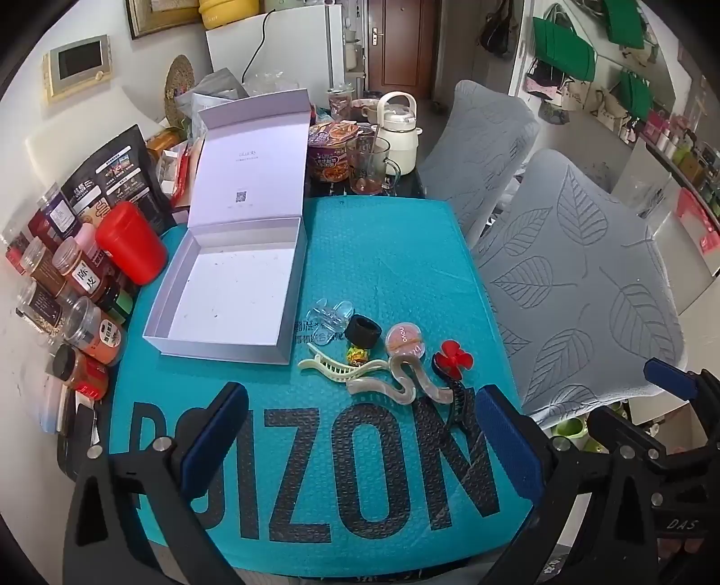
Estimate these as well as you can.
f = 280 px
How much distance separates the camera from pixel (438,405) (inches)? about 12.6 inches
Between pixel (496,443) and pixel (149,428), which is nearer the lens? pixel (496,443)
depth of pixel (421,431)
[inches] about 11.9 inches
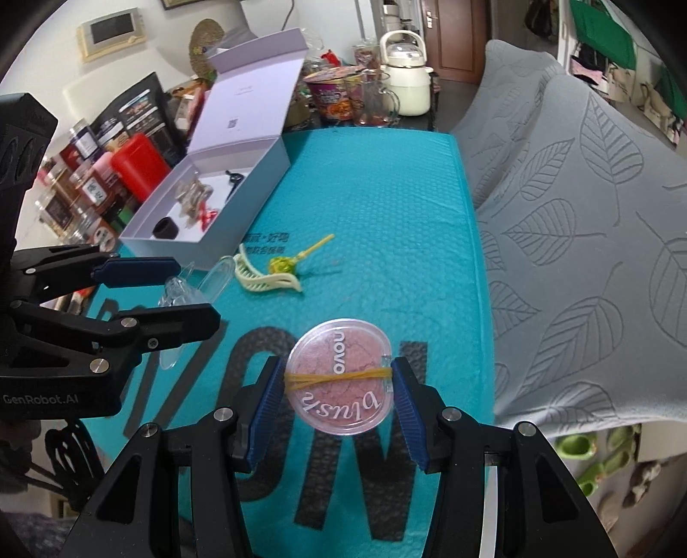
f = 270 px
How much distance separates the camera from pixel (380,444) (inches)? about 6.9 inches
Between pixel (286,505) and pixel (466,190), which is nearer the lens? pixel (286,505)
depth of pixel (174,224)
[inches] about 13.9 inches
